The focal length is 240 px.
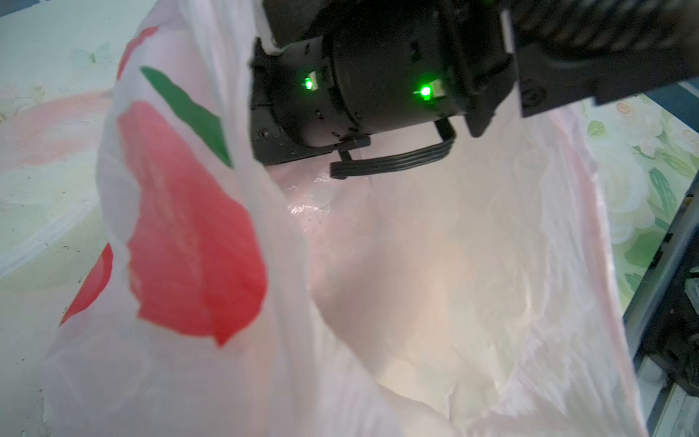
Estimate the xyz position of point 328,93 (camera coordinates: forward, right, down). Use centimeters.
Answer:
(10.7, -0.6, -5.7)

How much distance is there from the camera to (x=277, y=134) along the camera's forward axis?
135 millimetres

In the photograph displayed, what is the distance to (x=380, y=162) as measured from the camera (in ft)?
0.360

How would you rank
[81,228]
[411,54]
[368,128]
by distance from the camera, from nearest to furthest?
1. [411,54]
2. [368,128]
3. [81,228]

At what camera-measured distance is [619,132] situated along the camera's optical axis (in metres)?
0.333

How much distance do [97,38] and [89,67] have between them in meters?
0.045

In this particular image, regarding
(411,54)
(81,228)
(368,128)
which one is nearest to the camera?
(411,54)

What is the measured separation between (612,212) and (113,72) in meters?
0.596

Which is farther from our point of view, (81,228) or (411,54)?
(81,228)

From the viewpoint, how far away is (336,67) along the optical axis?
3.96 inches

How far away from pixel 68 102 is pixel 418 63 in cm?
37.0

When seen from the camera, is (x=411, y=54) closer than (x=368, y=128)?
Yes

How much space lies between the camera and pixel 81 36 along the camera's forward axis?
0.291m

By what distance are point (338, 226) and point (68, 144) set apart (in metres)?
0.281

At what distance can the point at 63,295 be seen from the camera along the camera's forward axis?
0.658ft

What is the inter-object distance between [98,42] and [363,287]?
0.408 metres

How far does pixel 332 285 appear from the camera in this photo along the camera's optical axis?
0.223 metres

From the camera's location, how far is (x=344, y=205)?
0.250 m

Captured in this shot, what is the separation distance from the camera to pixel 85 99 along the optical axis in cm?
26.4

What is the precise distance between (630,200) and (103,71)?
0.635m

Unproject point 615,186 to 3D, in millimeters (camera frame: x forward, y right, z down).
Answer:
(301, 337, -56)

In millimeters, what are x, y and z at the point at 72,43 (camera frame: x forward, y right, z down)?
(286, -313, -210)
